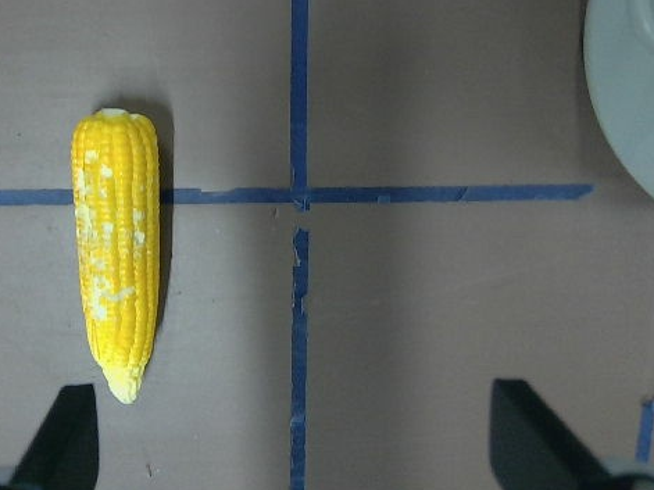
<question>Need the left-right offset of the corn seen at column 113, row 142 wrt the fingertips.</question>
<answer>7.7 centimetres left</answer>
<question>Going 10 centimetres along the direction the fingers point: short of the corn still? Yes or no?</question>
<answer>Yes</answer>
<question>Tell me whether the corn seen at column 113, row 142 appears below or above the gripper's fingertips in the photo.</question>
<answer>Above</answer>
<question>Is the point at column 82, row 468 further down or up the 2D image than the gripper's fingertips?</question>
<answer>Down</answer>
